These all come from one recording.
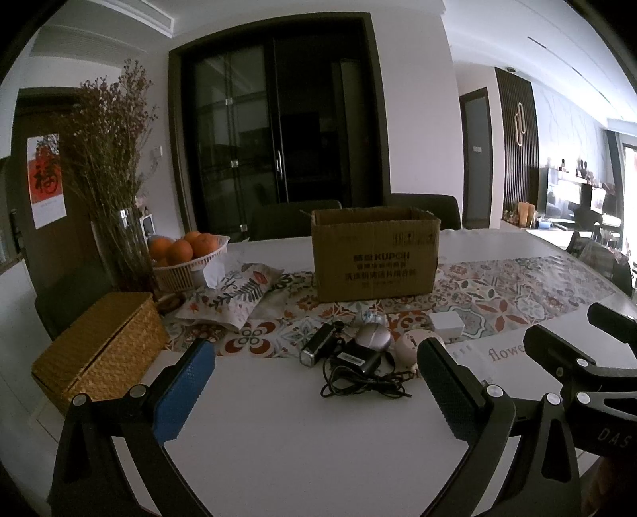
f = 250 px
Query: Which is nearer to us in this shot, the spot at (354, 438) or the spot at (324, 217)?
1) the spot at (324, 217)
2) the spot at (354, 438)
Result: 2
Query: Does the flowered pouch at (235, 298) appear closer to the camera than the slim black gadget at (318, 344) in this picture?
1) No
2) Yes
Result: 1
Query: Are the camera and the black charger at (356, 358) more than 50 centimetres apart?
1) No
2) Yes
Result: 1
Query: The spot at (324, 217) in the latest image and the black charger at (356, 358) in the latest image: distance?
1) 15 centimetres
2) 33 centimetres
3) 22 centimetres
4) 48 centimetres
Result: 2
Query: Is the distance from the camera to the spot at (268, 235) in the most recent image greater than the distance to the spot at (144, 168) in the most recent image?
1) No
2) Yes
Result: 1
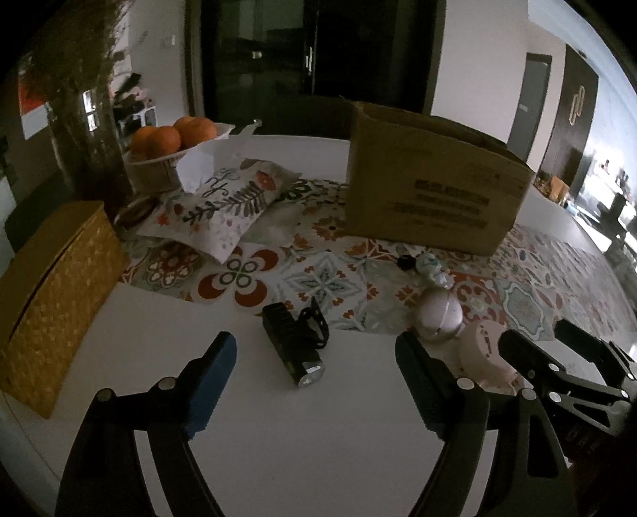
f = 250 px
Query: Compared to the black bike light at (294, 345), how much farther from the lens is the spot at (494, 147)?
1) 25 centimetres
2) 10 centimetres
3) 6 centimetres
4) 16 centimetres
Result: 2
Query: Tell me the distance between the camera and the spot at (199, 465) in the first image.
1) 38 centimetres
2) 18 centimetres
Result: 2
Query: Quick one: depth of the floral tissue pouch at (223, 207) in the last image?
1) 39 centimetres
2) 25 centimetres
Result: 2
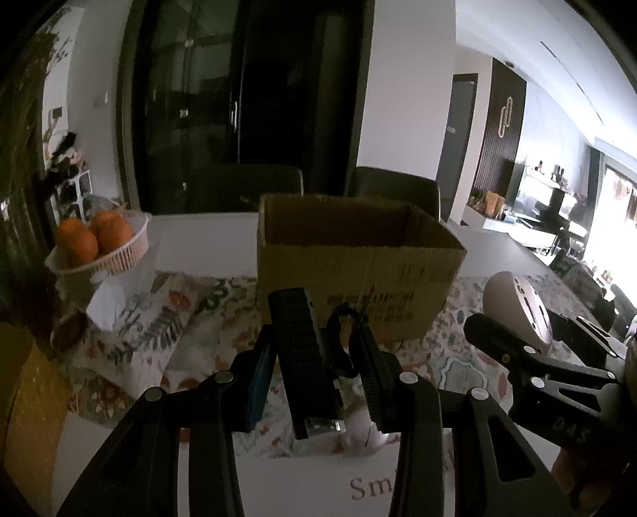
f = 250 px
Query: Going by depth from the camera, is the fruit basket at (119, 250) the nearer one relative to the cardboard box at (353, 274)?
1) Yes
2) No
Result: 2
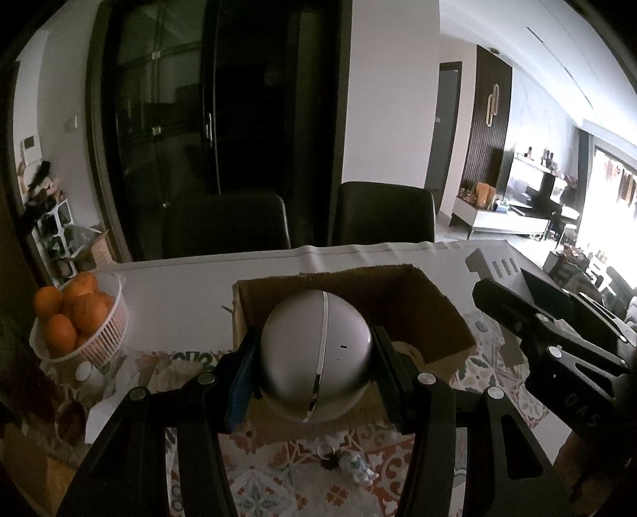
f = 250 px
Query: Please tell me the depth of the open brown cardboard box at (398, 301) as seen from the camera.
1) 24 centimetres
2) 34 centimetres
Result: 2
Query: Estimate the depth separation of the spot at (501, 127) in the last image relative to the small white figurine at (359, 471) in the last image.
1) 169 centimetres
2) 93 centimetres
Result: 1
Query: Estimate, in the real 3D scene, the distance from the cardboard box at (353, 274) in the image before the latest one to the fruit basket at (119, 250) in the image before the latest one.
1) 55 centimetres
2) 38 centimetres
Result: 2
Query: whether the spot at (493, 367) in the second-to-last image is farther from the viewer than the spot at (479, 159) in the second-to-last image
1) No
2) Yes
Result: 1
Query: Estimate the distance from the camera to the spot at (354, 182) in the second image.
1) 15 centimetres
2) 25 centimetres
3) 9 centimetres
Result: 2
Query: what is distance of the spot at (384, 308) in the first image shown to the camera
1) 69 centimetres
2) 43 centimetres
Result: 2
